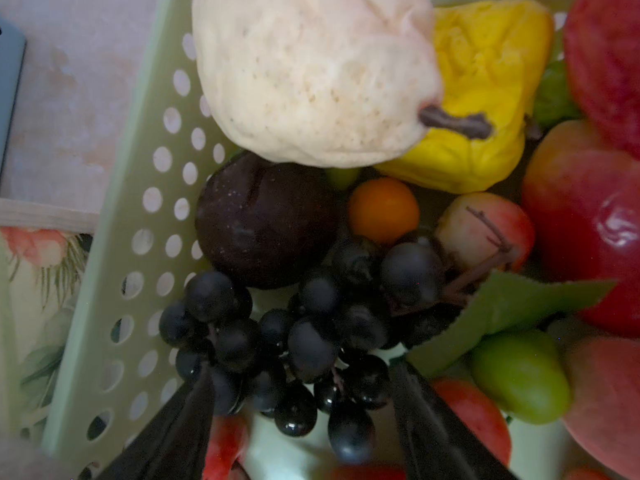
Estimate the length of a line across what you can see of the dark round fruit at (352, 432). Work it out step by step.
Physical size ≈ 1.7 cm
Edges: (328, 435), (374, 430)
Size in pixels = √((374 − 328)² + (435 − 430)²) = 46 px
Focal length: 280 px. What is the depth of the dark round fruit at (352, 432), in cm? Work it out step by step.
Distance = focal length × physical size / size in pixels = 280 × 1.7 / 46 = 10.3 cm
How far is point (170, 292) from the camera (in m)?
0.118
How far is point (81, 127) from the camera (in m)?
0.219
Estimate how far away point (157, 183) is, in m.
0.108
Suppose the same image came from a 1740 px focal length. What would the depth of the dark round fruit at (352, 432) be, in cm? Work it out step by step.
Distance = focal length × physical size / size in pixels = 1740 × 1.7 / 46 = 64.3 cm
